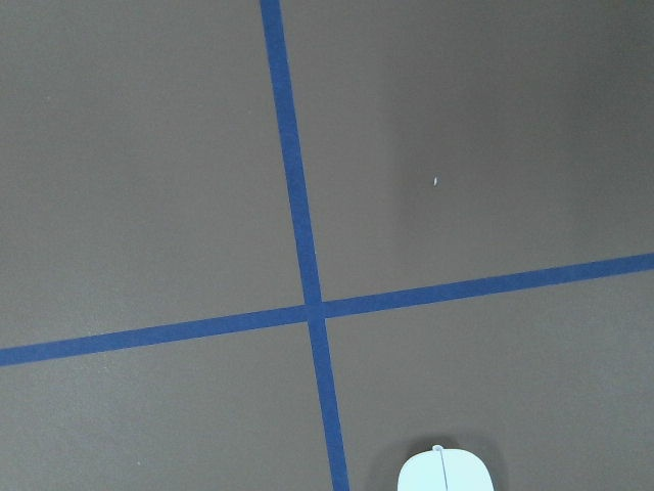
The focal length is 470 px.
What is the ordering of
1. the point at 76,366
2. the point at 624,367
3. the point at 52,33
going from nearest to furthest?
the point at 52,33, the point at 76,366, the point at 624,367

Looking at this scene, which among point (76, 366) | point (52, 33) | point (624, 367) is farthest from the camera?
point (624, 367)

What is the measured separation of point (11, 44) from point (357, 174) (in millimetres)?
189

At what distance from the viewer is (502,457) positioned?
0.985 ft

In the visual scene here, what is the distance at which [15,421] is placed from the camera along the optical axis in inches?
10.96

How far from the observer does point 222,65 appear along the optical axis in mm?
248

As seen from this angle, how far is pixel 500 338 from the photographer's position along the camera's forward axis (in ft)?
0.939

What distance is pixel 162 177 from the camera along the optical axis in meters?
0.257

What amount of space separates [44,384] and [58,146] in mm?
137

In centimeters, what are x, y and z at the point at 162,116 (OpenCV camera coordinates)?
(-8.7, -7.0, 25.1)

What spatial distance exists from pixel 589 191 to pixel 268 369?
21.3 cm

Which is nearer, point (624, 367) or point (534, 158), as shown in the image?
point (534, 158)

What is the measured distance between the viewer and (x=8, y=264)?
0.260 m

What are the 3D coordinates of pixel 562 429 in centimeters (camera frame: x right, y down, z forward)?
(14.9, 11.5, 29.9)

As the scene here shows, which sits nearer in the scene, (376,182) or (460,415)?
(376,182)

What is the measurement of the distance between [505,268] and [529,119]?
85 millimetres

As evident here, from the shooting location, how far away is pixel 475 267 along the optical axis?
0.277 metres

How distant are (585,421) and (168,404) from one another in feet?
0.850

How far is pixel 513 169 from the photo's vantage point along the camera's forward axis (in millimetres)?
268

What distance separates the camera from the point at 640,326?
290 mm

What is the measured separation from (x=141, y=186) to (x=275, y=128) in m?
0.079

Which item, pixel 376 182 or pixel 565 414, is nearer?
pixel 376 182

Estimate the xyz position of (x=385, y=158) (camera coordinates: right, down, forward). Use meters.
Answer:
(0.032, -0.049, 0.262)
